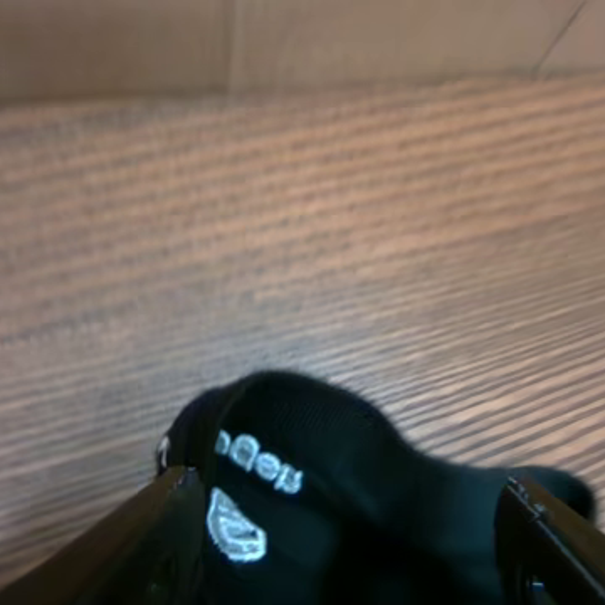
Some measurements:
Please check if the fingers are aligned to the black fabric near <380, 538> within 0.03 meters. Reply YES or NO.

NO

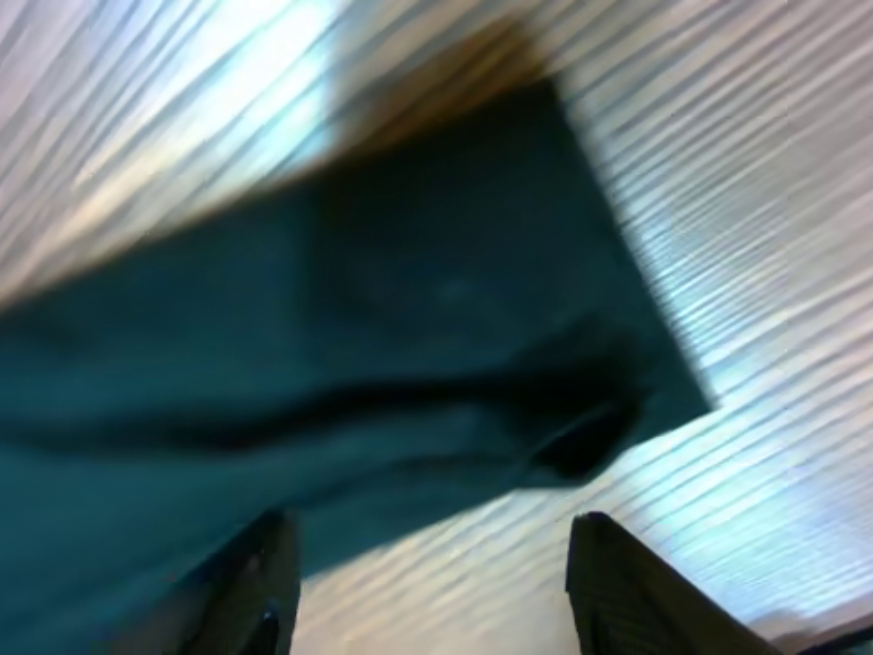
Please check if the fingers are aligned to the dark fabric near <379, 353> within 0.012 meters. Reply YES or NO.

NO

